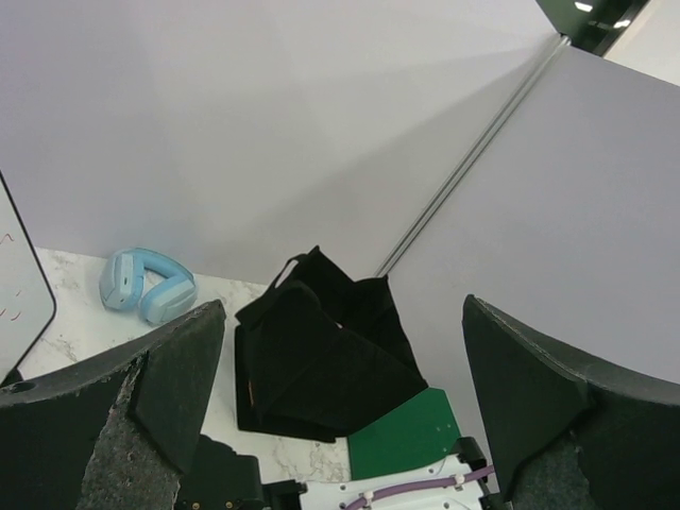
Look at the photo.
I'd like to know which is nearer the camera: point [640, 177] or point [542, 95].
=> point [640, 177]
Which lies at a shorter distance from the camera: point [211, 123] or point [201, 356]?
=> point [201, 356]
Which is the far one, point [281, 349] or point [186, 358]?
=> point [281, 349]
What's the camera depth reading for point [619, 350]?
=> 32.6 inches
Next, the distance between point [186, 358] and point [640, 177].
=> 39.6 inches
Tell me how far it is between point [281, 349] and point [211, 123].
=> 17.6 inches
